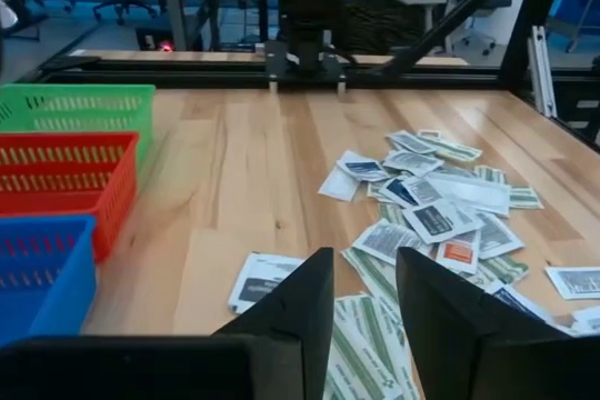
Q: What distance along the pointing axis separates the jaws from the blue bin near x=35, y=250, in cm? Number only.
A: 10.8
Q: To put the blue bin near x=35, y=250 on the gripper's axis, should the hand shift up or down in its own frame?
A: down
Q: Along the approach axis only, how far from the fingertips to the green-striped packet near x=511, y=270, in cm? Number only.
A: 15.8
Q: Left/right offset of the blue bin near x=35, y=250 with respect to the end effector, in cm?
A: 20.4 to the left
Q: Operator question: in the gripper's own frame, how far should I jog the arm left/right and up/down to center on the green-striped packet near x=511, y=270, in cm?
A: 13.3 to the right; 9.5 down
